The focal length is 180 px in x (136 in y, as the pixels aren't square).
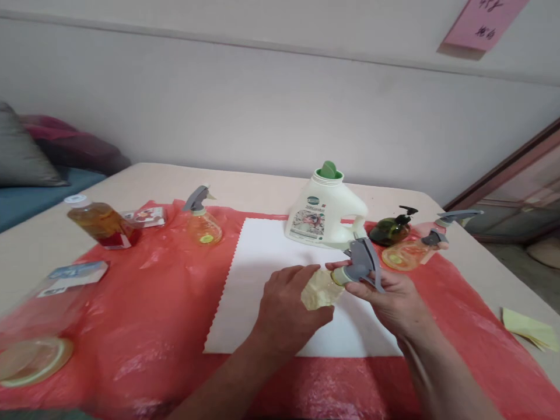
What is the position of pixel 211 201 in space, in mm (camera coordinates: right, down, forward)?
(-234, -37, 632)

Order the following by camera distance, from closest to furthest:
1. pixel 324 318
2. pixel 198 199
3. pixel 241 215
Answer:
pixel 324 318 → pixel 198 199 → pixel 241 215

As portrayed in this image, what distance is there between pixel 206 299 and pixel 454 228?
2.691 feet

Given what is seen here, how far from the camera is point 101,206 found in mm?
360

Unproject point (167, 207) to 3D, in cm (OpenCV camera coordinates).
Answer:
(-33.0, -1.0, 54.7)

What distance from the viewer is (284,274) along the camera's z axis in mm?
260

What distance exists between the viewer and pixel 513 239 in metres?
1.204

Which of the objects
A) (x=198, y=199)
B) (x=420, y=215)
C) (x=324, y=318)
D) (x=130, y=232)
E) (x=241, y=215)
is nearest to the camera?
(x=324, y=318)

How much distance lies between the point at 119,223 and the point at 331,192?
0.446 m

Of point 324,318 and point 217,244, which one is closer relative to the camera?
point 324,318

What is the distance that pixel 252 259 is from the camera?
0.440 meters

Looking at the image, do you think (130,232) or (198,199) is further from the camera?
(130,232)

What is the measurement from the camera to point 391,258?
1.556ft

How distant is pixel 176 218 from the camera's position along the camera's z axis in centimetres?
51.8

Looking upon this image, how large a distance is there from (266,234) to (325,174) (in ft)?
0.893

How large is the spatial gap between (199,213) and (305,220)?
231mm

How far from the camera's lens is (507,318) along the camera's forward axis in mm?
383

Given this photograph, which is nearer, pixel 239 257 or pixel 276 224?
pixel 239 257

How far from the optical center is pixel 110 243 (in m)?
0.408

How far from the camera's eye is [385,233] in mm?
524

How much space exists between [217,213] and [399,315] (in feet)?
1.643

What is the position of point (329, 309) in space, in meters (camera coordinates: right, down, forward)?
(0.063, 0.170, 0.233)

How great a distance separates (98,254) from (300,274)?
46.5cm
